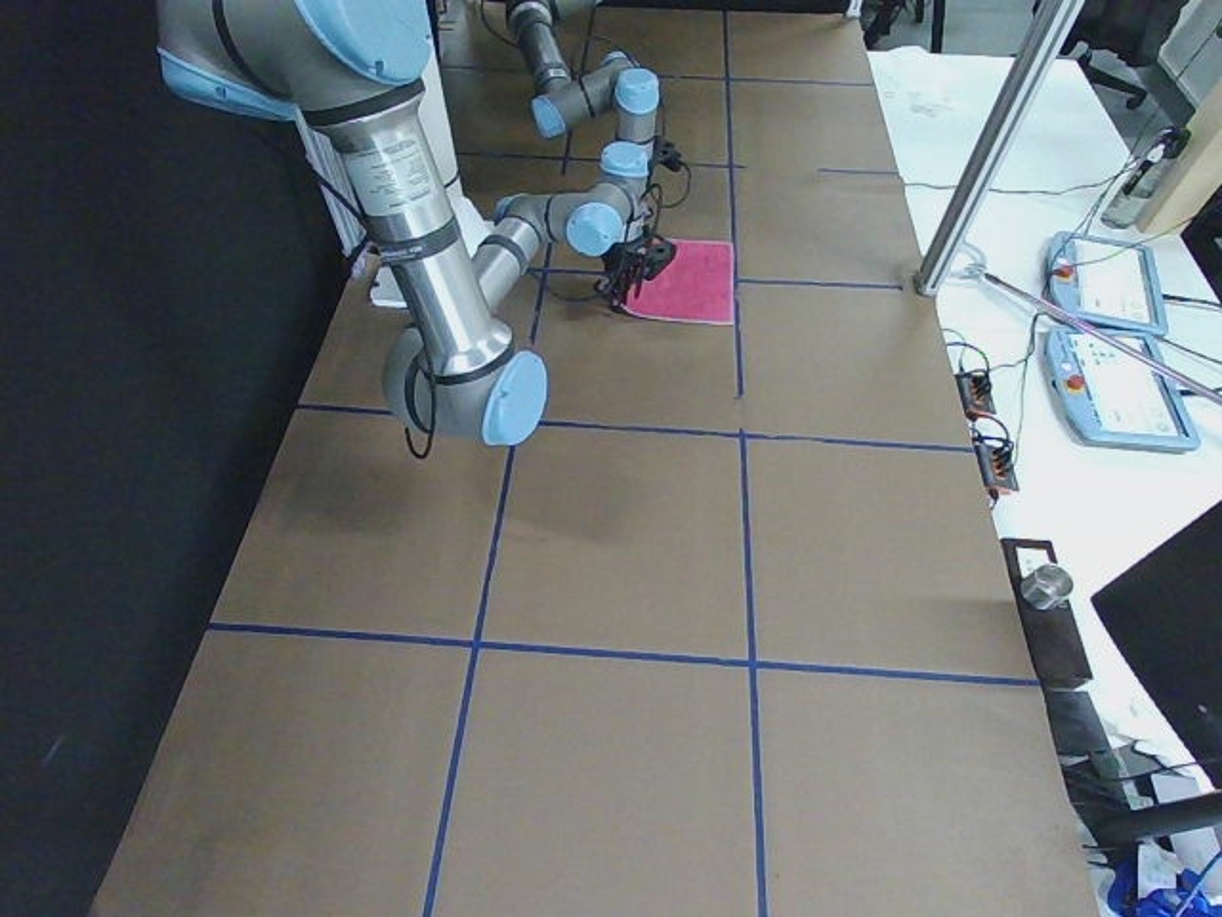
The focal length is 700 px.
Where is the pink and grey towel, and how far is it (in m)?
(695, 283), 1.448 m
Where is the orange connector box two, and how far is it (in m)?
(993, 453), 1.290 m
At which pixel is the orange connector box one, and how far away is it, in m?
(976, 390), 1.374 m
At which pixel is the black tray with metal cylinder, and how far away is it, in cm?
(1054, 635), 106.7 cm
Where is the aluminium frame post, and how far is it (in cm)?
(963, 209), 126.4 cm
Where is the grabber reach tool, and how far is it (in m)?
(967, 262), 1.631 m
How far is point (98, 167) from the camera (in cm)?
84.7
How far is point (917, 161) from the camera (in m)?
1.882
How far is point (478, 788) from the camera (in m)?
0.913
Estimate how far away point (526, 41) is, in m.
1.471
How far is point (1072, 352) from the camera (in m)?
1.450
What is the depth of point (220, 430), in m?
1.201
